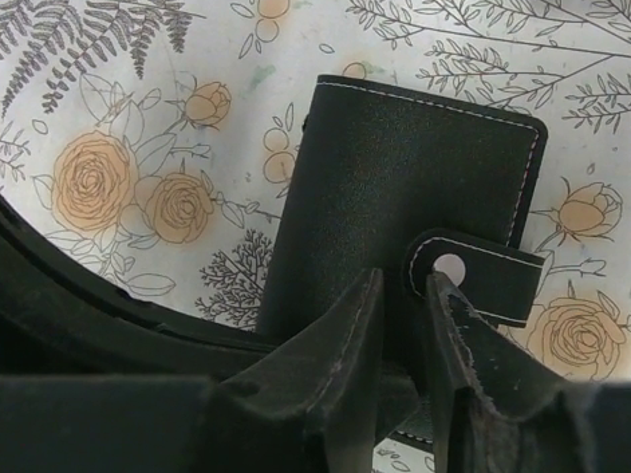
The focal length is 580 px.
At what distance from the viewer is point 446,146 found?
16.7cm

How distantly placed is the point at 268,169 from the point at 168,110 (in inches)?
1.92

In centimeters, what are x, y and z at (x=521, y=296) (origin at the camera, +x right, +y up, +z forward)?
(5.9, -1.7, 15.9)

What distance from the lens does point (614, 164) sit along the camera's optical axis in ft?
0.54

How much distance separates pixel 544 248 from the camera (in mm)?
172

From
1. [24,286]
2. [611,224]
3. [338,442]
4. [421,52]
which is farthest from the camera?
[421,52]

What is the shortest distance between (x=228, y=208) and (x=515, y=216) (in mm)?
104

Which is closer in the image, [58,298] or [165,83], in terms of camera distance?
[58,298]

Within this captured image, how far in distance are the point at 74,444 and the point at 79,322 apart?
8.5 centimetres

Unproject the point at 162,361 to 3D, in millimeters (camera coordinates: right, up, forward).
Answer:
(-30, -25, 123)

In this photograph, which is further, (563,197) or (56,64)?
(56,64)

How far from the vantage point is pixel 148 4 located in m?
0.23

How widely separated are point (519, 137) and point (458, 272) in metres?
0.04

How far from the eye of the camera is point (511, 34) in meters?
0.18

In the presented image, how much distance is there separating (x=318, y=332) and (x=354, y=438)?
2.2 centimetres

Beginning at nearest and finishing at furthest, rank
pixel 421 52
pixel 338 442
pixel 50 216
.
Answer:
pixel 338 442 < pixel 421 52 < pixel 50 216

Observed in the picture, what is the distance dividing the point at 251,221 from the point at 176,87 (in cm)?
6.1

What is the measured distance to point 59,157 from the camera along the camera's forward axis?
0.808 ft

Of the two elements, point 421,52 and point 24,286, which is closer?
point 24,286

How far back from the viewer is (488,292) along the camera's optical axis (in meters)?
0.16

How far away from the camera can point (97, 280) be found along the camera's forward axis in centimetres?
14.4

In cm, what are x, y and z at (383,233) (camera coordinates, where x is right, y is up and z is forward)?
(2.1, 0.1, 17.4)

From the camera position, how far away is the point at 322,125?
0.18 m
